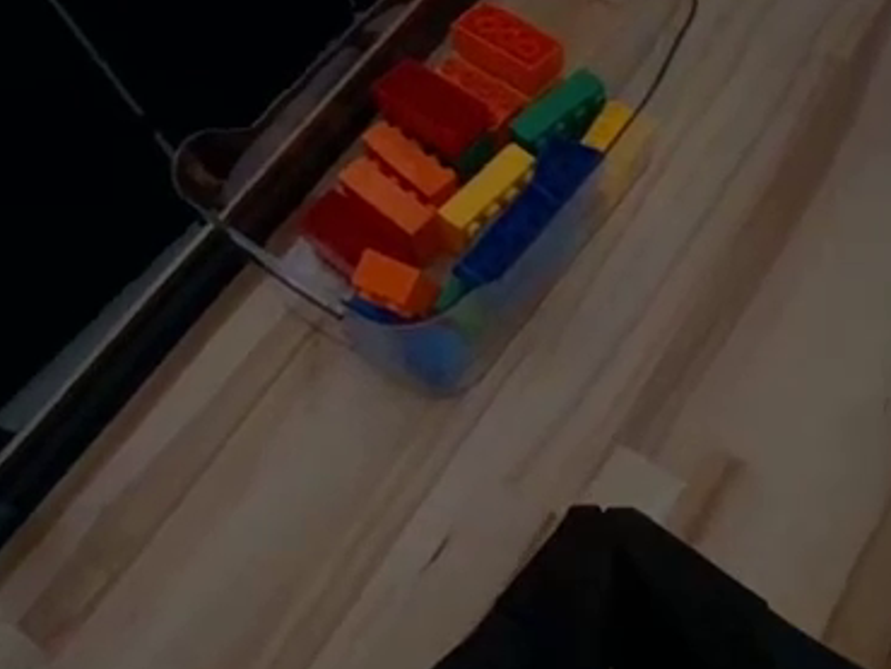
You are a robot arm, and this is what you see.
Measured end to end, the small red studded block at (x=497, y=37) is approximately 7.6 cm.
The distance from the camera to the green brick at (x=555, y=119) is 46.8 cm.
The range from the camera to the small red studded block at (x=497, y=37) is 50.6 cm.
